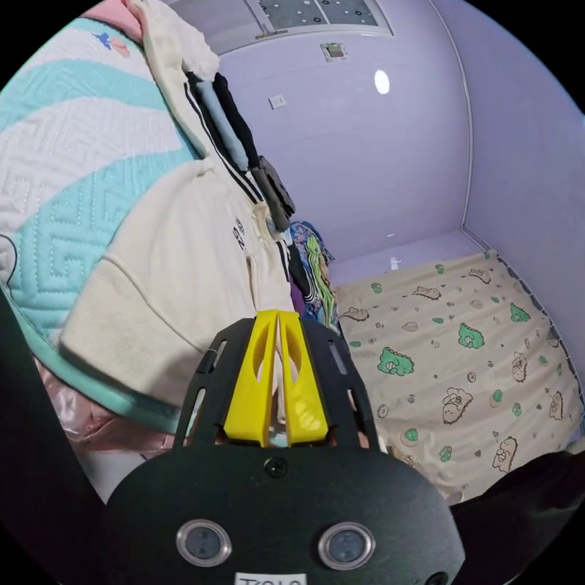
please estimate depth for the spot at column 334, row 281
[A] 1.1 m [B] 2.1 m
[B]
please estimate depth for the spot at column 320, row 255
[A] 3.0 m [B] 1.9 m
[B]
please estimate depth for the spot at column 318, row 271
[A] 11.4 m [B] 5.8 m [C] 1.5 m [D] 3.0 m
[C]
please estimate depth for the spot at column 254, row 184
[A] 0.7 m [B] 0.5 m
[A]
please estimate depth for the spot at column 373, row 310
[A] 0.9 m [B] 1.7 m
[B]
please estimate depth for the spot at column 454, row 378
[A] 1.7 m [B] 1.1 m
[B]
